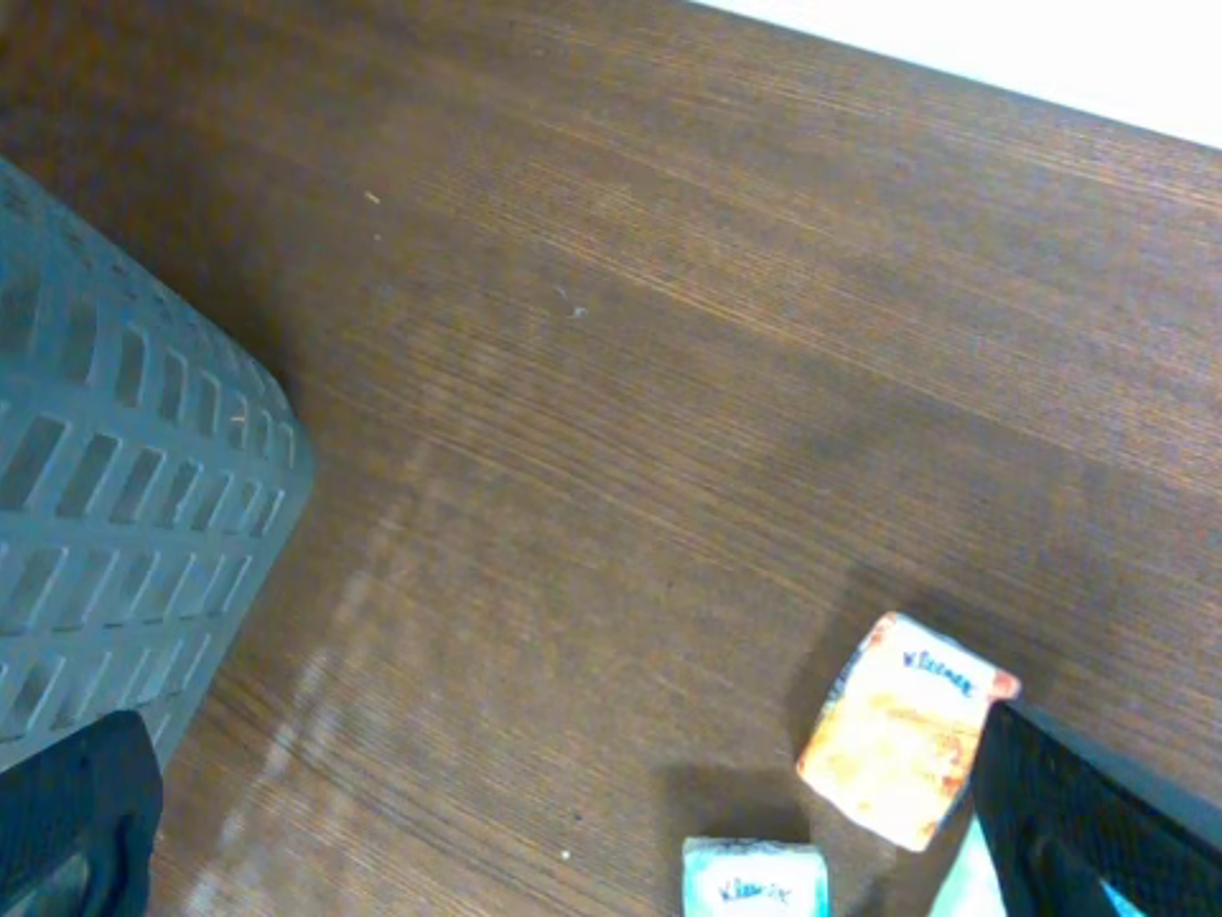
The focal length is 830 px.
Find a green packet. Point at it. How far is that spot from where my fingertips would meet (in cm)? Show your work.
Where the fingertips would meet: at (562, 753), depth ≈ 9.5 cm
Green packet: at (749, 877), depth ≈ 31.3 cm
Ahead = object depth − fingertip depth = 31.3 − 9.5 = 21.8 cm
Right of the fingertips ≈ 6.9 cm
Down from the fingertips ≈ 12.5 cm
Total distance = √(ahead² + right² + down²) = √(21.8² + 6.9² + 12.5²) = 26.1 cm
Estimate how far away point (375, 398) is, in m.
0.41
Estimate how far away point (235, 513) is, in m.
0.31
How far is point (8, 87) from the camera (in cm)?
48.7
